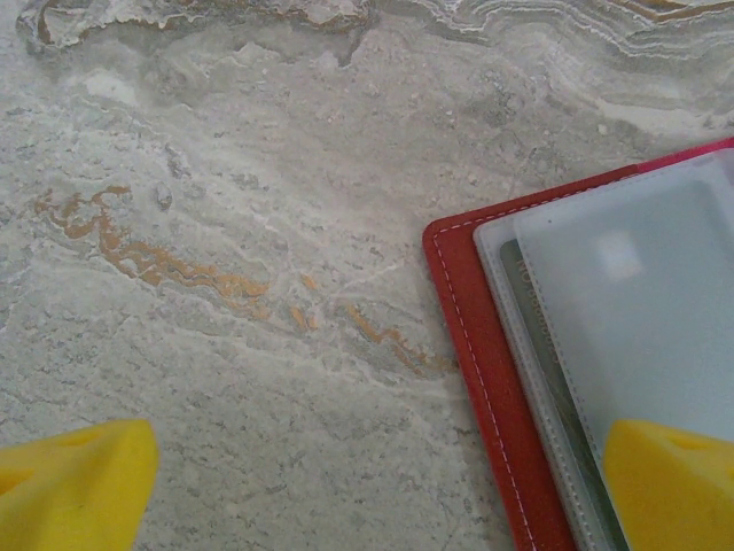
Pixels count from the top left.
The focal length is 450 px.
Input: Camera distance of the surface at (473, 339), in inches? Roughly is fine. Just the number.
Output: 4
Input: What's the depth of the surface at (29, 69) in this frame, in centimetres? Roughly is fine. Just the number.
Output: 13
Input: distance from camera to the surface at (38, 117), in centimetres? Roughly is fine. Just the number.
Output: 13
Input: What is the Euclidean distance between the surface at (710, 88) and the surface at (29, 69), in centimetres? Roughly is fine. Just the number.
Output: 19
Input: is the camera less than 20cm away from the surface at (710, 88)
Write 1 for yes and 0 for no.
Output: 1
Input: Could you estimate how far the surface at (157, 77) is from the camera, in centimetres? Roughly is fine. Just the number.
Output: 13
